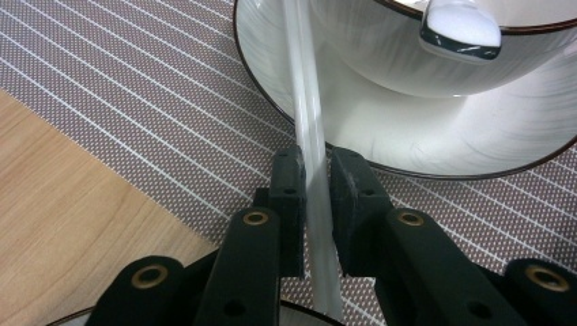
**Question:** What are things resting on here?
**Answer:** They're on a greyish woven mat with white stripes, over a light wood surface.

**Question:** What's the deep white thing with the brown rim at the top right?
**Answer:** A bowl

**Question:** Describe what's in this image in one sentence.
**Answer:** A black two-finger gripper is around a long, translucent whitish stick, with a brown-rimmed white bowl on a plate behind it.

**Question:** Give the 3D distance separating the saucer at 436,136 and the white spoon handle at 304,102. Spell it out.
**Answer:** Eight centimetres.

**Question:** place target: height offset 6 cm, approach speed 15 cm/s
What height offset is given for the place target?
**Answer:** 6 cm

